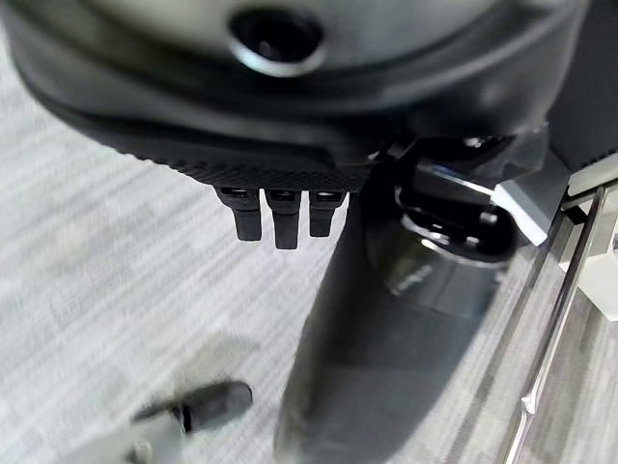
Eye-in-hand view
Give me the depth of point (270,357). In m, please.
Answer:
I'd estimate 0.601 m.
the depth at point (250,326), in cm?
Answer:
Roughly 60.3 cm from the viewpoint.
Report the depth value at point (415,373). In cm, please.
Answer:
7.0 cm from the camera.
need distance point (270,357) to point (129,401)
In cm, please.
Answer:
The distance is about 25.0 cm.
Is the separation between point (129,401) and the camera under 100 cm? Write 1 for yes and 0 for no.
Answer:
1
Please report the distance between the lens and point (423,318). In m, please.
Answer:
I'd estimate 0.064 m.
